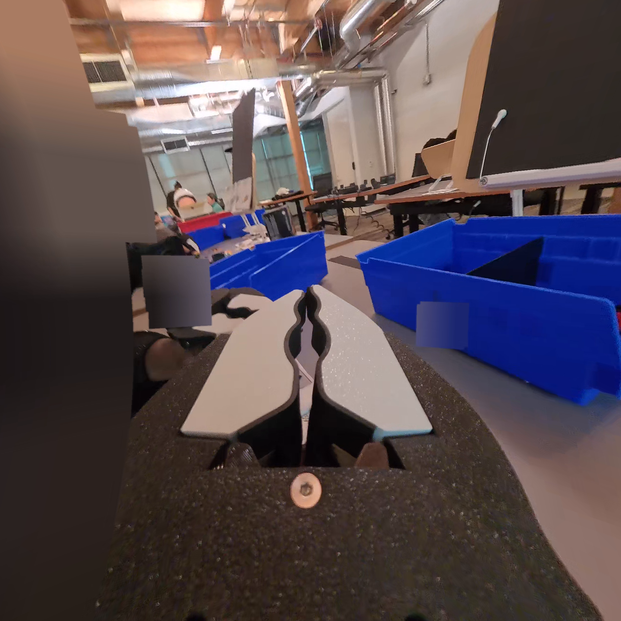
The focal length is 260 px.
Let me know the depth of the spot at [352, 433]. Use m. Number only.
0.068
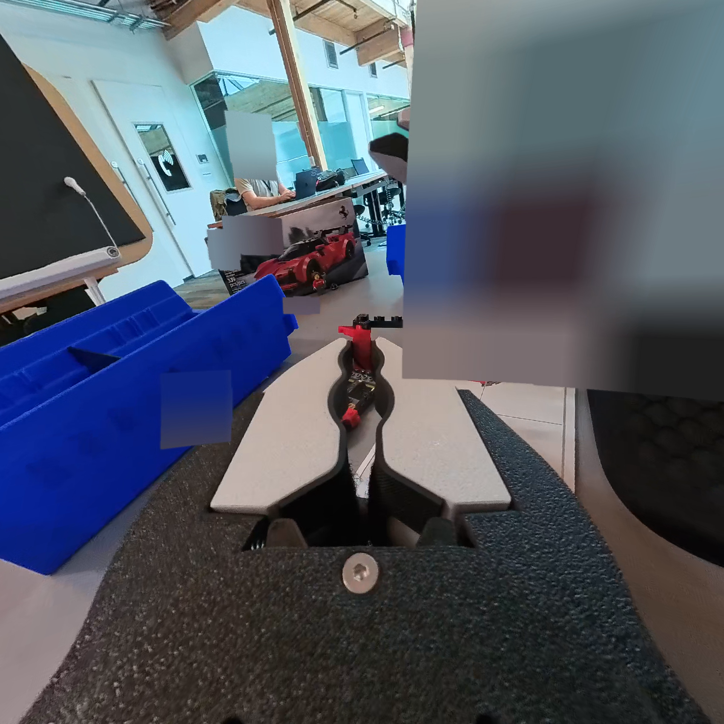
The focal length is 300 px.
Let me know the depth of the spot at [635, 413]. Use m. Number only.
0.185
